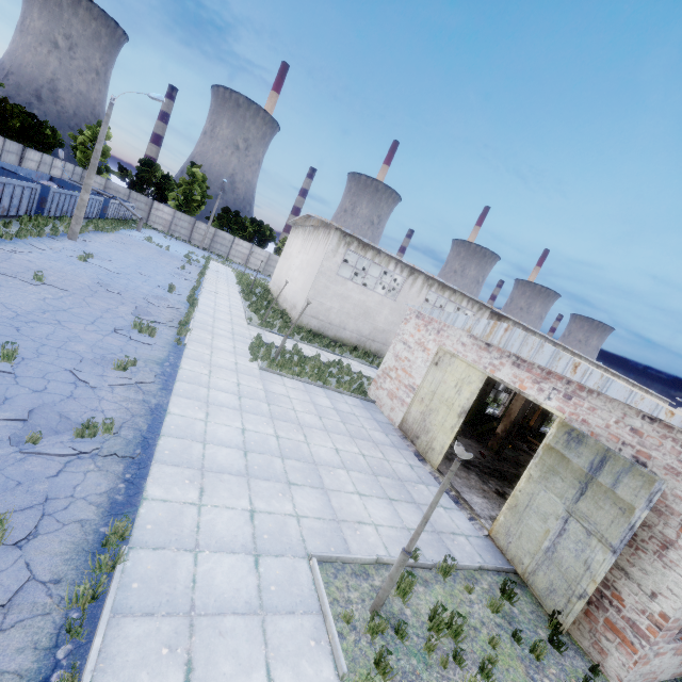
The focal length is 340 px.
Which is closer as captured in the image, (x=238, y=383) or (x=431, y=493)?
(x=431, y=493)

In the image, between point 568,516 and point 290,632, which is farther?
point 568,516

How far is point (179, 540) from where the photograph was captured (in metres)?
5.54

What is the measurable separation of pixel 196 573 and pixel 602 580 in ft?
26.8

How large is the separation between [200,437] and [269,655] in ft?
16.0

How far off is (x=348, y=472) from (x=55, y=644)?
6886mm

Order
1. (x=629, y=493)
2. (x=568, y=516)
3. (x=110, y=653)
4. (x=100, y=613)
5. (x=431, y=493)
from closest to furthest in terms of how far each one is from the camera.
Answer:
(x=110, y=653) < (x=100, y=613) < (x=629, y=493) < (x=568, y=516) < (x=431, y=493)

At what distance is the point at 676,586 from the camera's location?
632cm

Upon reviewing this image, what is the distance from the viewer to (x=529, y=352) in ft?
33.4

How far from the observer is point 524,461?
18.2 meters

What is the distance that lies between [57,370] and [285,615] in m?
7.72

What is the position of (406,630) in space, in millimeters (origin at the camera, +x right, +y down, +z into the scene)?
(1113, 4915, 5793)

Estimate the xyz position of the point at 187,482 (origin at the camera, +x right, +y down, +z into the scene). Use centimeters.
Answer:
(-306, 281, 679)

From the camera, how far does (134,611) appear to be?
14.3ft

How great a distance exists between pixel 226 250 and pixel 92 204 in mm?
22733

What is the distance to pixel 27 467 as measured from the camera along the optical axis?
5602mm

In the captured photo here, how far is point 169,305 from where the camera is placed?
17422mm

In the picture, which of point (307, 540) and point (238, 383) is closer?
point (307, 540)

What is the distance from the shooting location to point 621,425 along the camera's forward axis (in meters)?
7.83

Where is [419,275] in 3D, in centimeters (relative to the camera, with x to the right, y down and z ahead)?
(634, -531, 2761)

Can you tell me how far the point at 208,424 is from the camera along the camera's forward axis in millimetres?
8977

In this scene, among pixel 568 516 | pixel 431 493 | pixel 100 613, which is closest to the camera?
pixel 100 613

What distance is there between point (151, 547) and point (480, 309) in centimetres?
3028
